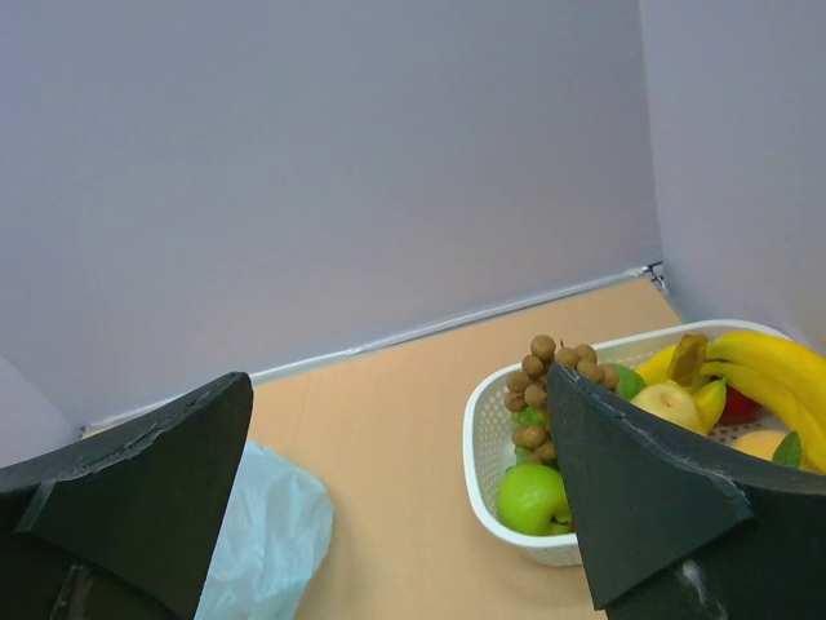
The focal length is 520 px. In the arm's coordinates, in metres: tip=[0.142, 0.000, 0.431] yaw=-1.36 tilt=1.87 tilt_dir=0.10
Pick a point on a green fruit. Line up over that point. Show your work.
Green fruit: pixel (532, 500)
Going straight down, the gripper lands: below the picture
Error right in the picture: about 0.013 m
Error up in the picture: about 0.197 m
Picture right, in the arm's axes = (cos(yaw), sin(yaw)) = (cos(-1.36), sin(-1.36)) = (0.209, -0.978)
Picture up, in the arm's axes = (-sin(yaw), cos(yaw)) = (0.978, 0.209)
Move = error right * picture right + error up * picture up = 0.013 * (0.209, -0.978) + 0.197 * (0.978, 0.209) = (0.195, 0.028) m
New position = tip + move = (0.142, 0.000) + (0.195, 0.028) = (0.337, 0.028) m
Length of the move = sqrt(0.195^2 + 0.028^2) = 0.197 m
Lined up to begin with (within 0.02 m)? 0.197 >= 0.02, so no
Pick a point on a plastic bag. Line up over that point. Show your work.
Plastic bag: pixel (274, 539)
Going straight down, the gripper lands: below the picture
Error right in the picture: about -0.247 m
Error up in the picture: about 0.205 m
Picture right, in the arm's axes = (cos(yaw), sin(yaw)) = (cos(-1.36), sin(-1.36)) = (0.209, -0.978)
Picture up, in the arm's axes = (-sin(yaw), cos(yaw)) = (0.978, 0.209)
Move = error right * picture right + error up * picture up = -0.247 * (0.209, -0.978) + 0.205 * (0.978, 0.209) = (0.149, 0.284) m
New position = tip + move = (0.142, 0.000) + (0.149, 0.284) = (0.291, 0.284) m
Length of the move = sqrt(0.149^2 + 0.284^2) = 0.321 m
Lined up to begin with (within 0.02 m)? 0.321 >= 0.02, so no
